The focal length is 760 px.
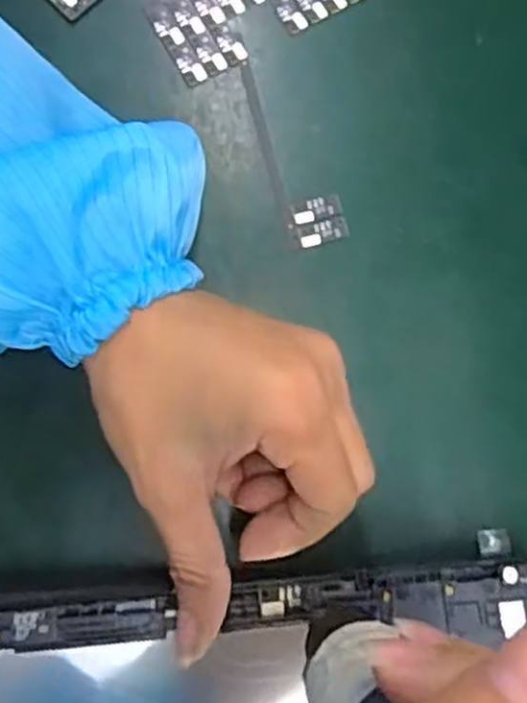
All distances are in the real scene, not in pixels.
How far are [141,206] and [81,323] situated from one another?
0.044 meters

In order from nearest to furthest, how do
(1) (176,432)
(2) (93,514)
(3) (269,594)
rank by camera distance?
(1) (176,432) → (3) (269,594) → (2) (93,514)

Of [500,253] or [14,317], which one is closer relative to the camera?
[14,317]

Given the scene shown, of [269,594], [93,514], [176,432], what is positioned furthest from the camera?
[93,514]

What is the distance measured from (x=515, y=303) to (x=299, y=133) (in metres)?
0.114

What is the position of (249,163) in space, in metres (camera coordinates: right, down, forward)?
(-0.006, -0.081, 0.316)

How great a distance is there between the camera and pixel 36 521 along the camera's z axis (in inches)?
12.05

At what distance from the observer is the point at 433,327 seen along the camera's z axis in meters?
0.320

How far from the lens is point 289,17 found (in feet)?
1.035

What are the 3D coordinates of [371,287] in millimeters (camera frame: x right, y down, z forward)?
(44, -29, 316)

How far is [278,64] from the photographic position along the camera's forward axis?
1.034 ft

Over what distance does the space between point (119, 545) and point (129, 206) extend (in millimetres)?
133

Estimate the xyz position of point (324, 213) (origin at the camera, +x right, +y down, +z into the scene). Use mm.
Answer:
(25, -59, 312)

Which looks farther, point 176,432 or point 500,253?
point 500,253

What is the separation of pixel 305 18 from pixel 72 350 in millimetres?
178

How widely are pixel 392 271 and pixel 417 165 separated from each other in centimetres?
4.7

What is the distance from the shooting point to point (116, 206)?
0.821 feet

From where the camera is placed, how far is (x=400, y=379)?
0.317 metres

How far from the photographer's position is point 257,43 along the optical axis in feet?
1.029

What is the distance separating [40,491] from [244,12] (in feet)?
0.713

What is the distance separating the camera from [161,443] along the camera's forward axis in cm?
24.9

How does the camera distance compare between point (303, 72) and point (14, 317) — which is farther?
point (303, 72)

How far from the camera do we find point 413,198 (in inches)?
12.56
